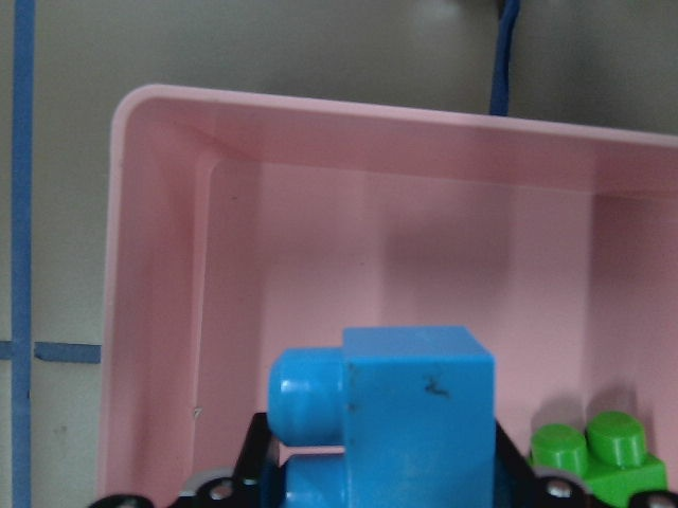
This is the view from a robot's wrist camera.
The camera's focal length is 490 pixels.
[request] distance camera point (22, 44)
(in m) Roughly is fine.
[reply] I'd say 0.25 metres.
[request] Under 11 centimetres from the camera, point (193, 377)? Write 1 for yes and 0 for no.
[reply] 0
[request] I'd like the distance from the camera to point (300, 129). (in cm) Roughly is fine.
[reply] That's 18 centimetres.
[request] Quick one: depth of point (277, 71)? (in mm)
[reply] That's 256 millimetres.
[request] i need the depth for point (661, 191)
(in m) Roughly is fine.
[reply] Maybe 0.25 metres.
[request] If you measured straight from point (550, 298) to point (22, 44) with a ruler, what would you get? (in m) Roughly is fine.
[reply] roughly 0.31 metres
